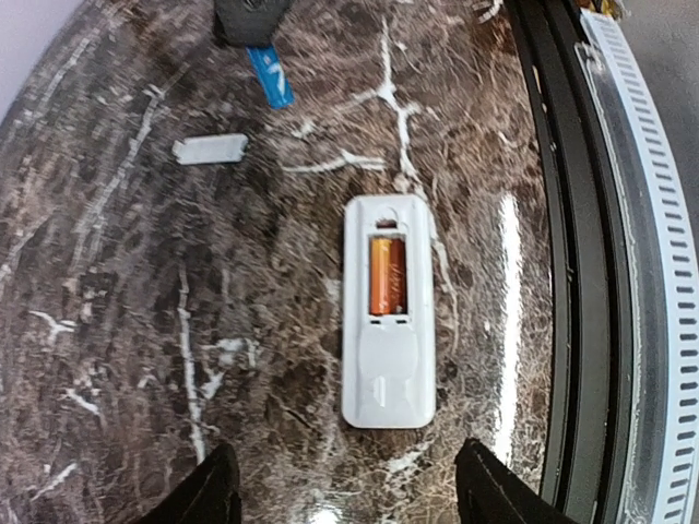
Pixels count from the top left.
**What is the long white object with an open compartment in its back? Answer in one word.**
Remote

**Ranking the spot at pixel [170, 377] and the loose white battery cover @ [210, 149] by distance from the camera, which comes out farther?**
The loose white battery cover @ [210, 149]

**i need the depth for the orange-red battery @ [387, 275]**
Roughly 0.202 metres

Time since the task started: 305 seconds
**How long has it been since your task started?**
305 seconds

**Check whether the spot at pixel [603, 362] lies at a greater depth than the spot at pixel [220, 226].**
No

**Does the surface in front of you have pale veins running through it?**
Yes, the dark surface has pale veins running through it.

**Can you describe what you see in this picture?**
A white remote lies on a dark marbled surface with its battery compartment open and a small white cover nearby, while dark gripper fingers show at the bottom edge.

